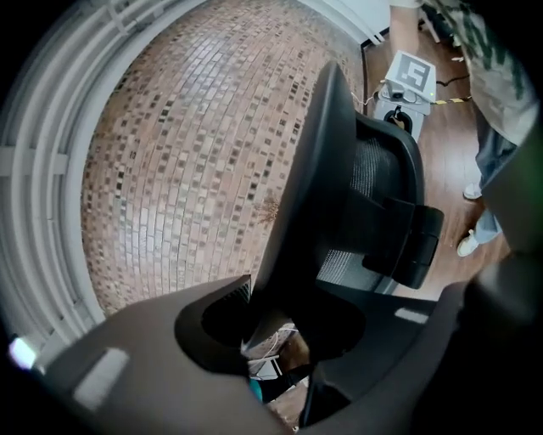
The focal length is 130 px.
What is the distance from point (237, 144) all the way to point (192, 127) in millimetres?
313

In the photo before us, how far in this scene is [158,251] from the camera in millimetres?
692

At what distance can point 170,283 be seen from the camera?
757mm

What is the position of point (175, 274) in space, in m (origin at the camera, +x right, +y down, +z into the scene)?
(-0.707, 0.442, 0.761)

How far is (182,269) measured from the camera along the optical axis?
0.778 m

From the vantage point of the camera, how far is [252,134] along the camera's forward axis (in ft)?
2.557

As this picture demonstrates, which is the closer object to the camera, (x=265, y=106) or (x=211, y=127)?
(x=211, y=127)

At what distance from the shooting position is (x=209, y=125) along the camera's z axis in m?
0.670

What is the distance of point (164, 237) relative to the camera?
2.287ft

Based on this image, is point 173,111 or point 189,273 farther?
point 189,273

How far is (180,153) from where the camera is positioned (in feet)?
2.116

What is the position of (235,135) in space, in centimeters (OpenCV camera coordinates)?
(-23.4, -51.8, 74.2)

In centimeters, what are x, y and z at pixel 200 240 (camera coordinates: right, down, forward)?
(-47.7, 17.0, 79.3)

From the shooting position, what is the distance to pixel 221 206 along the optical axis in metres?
0.806

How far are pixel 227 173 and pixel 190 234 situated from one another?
1.535 feet

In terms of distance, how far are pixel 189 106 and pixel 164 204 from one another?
65.1 centimetres

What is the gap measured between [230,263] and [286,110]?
1.241 m

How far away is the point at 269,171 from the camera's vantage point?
2.870 ft

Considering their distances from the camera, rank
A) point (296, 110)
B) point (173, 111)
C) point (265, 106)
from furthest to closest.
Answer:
point (296, 110) → point (265, 106) → point (173, 111)

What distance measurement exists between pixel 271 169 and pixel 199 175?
476 mm

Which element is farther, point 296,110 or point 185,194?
point 296,110

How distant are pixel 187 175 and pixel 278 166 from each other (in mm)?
612

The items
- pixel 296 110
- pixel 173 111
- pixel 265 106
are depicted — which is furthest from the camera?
pixel 296 110
